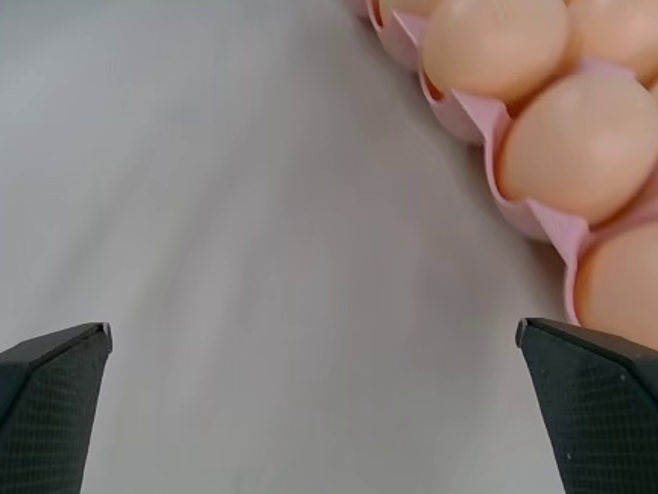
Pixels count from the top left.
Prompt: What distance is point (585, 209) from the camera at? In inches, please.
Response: Relative to the camera, point (585, 209) sits at a depth of 7.1 in.

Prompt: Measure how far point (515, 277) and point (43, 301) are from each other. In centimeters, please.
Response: In the real scene, point (515, 277) and point (43, 301) are separated by 15.0 cm, point to point.

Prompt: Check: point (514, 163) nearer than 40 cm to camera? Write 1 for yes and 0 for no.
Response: 1

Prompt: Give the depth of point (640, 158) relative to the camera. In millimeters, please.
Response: Relative to the camera, point (640, 158) sits at a depth of 176 mm.

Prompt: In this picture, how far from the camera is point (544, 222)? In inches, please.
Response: The camera sees point (544, 222) at a depth of 6.9 in.

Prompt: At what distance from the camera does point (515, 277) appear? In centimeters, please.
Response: Measured from the camera, point (515, 277) is 20.0 cm away.

